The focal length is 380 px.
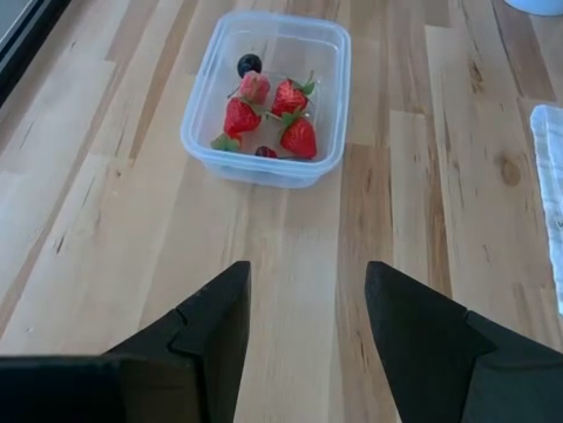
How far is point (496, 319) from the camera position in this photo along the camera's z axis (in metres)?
0.274

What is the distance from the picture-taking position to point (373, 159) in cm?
33.5

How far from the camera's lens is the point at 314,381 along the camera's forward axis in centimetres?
24.9

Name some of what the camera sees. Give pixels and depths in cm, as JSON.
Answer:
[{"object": "tupperware", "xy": [256, 170], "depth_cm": 30.5}]

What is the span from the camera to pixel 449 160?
13.38 inches

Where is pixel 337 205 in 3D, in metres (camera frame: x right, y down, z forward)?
(0.045, -0.005, 0.311)

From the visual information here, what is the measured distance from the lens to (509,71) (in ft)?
1.318

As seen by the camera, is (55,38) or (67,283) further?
(55,38)

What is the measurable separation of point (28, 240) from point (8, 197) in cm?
4.4

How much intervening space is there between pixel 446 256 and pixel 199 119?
23.2 cm

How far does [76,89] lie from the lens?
1.160ft

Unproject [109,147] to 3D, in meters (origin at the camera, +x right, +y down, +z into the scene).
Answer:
(-0.147, -0.055, 0.325)

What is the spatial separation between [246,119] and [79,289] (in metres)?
0.184

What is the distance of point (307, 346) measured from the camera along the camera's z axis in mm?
258

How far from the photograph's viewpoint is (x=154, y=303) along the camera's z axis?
26.5 cm

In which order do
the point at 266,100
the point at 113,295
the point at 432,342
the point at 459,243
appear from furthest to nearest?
the point at 266,100
the point at 459,243
the point at 113,295
the point at 432,342

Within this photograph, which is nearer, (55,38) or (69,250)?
(69,250)
